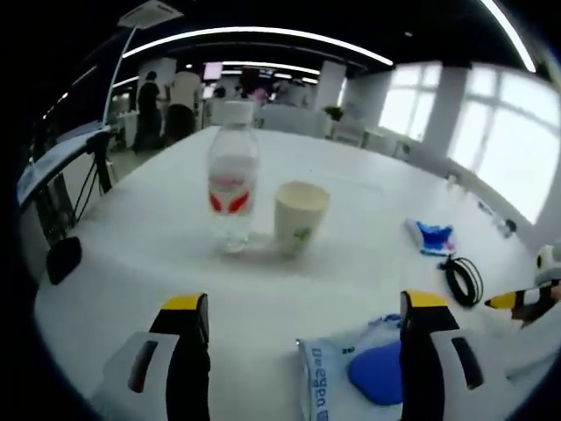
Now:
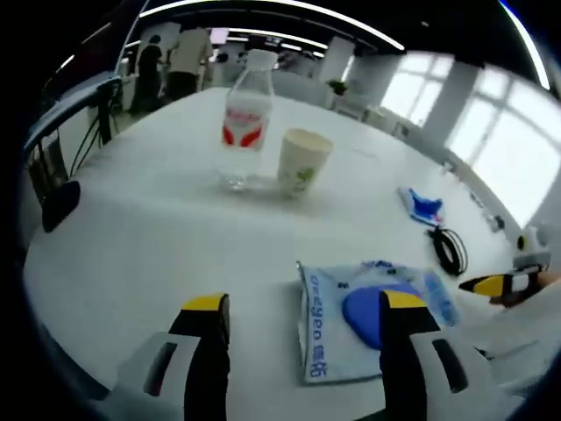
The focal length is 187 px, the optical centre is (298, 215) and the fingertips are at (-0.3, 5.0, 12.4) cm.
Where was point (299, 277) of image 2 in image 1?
[300, 351]
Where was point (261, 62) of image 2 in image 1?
[239, 116]
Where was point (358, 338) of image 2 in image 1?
[365, 398]
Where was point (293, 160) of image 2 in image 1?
[287, 222]
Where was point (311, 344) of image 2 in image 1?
[314, 412]
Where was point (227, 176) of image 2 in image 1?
[222, 238]
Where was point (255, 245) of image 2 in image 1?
[254, 315]
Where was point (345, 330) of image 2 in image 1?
[352, 392]
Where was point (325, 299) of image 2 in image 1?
[329, 367]
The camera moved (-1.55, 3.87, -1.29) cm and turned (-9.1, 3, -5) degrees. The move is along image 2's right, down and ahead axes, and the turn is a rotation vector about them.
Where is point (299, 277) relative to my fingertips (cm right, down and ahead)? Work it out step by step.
In image 1: (300, 351)
Lens distortion: too large to triangulate
Estimated depth ≈ 17.8 cm
Right of the camera ≈ 0.0 cm
Down from the camera ≈ 6.1 cm
Offset = (right, down, depth) - fingertips = (0.0, 6.1, 17.8) - (-0.3, 5.0, 12.4) = (0.3, 1.1, 5.4) cm
Between the fingers? no
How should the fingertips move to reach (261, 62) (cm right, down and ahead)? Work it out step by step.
In image 1: (239, 116)
Lens distortion: too large to triangulate
Estimated depth ≈ 14.0 cm
Right of the camera ≈ -3.8 cm
Down from the camera ≈ -15.6 cm
Offset = (right, down, depth) - fingertips = (-3.8, -15.6, 14.0) - (-0.3, 5.0, 12.4) = (-3.5, -20.6, 1.6) cm
Between the fingers? no
